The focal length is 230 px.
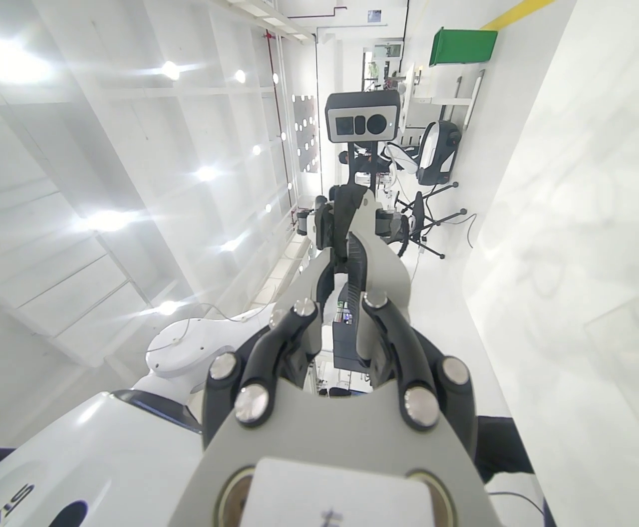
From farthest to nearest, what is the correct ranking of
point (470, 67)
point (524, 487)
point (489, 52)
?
point (470, 67) → point (489, 52) → point (524, 487)

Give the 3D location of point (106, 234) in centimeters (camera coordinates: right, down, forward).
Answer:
(-278.6, -14.8, 267.3)

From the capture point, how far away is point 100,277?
2653mm

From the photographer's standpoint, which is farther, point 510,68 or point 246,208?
point 246,208

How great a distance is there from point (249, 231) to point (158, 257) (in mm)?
1852

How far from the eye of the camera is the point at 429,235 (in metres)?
3.275

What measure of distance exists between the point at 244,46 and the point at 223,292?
16.024ft

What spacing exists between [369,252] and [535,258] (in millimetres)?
281

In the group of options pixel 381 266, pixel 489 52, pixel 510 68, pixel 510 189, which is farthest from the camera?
pixel 489 52

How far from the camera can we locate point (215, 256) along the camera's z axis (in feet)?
13.447

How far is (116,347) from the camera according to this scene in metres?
2.861

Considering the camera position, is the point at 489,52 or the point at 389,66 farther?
the point at 389,66

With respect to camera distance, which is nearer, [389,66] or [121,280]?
[121,280]

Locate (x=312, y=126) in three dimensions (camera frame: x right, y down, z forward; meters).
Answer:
(-0.687, -3.205, 5.884)

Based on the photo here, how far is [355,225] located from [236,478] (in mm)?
128

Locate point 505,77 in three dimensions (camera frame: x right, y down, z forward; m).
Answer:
(1.253, -1.267, 1.667)

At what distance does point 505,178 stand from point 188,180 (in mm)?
4187

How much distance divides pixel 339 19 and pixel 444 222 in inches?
208.11

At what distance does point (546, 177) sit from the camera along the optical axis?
271 millimetres

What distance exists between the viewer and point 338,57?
5166mm

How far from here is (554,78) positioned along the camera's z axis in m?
0.279

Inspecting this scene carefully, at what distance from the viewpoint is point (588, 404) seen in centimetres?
18.9

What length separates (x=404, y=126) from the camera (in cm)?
238.7
